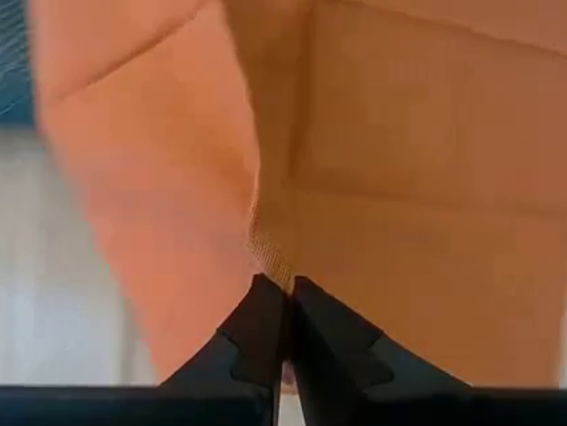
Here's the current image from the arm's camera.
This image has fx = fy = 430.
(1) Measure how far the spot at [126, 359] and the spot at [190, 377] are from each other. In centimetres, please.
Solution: Looks like 18.6 centimetres.
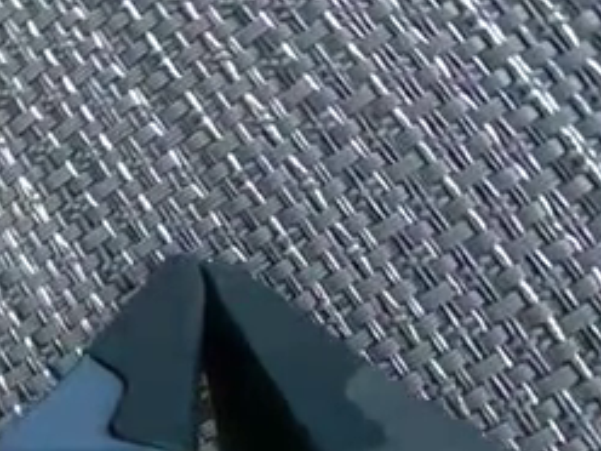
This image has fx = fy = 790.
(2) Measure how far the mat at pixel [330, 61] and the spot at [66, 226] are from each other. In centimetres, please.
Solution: Looks like 4.9 centimetres.
